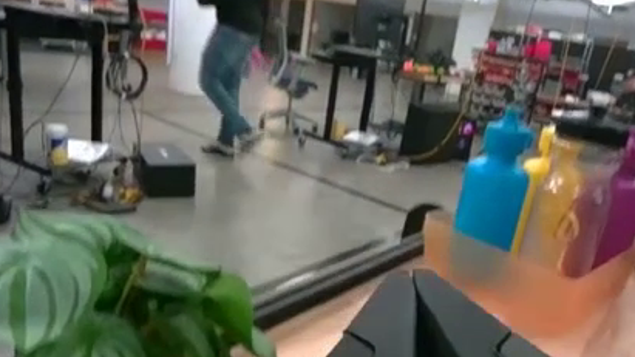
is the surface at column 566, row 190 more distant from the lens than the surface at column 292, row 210 no
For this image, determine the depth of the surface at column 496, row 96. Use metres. 4.92 m
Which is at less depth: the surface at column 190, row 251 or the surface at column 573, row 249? the surface at column 573, row 249
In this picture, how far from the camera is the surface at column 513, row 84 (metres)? 4.87 m
